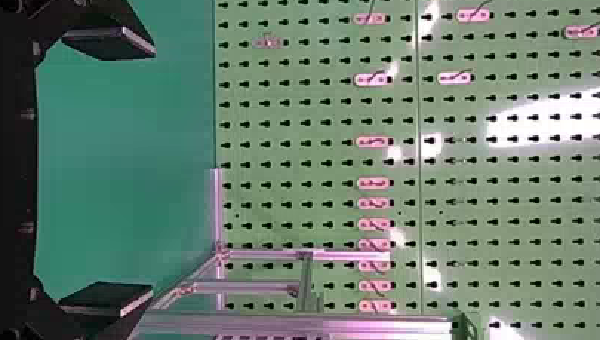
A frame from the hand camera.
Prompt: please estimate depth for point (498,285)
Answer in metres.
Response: Approx. 0.767 m

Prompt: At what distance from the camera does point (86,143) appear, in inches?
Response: Approx. 14.2 in

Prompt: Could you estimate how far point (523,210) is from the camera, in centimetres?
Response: Approx. 76.3 cm

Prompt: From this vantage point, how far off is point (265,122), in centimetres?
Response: Approx. 79.8 cm

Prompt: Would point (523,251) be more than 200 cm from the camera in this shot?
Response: No

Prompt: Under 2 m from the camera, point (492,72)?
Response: Yes

